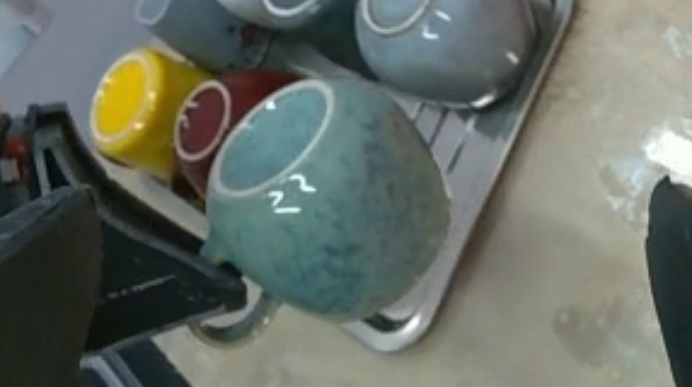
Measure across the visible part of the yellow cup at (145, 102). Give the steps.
True size ≈ 8.2 cm
Endpoints: (123, 161), (164, 55)
Size in pixels = √((164 - 123)² + (161 - 55)²) = 114 px
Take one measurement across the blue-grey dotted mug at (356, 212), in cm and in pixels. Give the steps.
True size ≈ 11.1 cm
Endpoints: (206, 212), (448, 212)
Size in pixels = 448 - 206 = 242 px
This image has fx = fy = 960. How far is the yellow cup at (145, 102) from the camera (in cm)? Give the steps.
Depth = focal length × true size / size in pixels = 960 × 8.2 / 114 = 69.1 cm
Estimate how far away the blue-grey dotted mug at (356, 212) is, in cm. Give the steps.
Depth = focal length × true size / size in pixels = 960 × 11.1 / 242 = 44.0 cm
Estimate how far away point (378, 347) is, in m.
0.561
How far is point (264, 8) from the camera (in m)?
0.618
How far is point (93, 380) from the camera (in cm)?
73.6
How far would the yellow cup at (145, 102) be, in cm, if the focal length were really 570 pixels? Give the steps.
Depth = focal length × true size / size in pixels = 570 × 8.2 / 114 = 41.0 cm
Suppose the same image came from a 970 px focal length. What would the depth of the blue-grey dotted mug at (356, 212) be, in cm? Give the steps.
Depth = focal length × true size / size in pixels = 970 × 11.1 / 242 = 44.5 cm
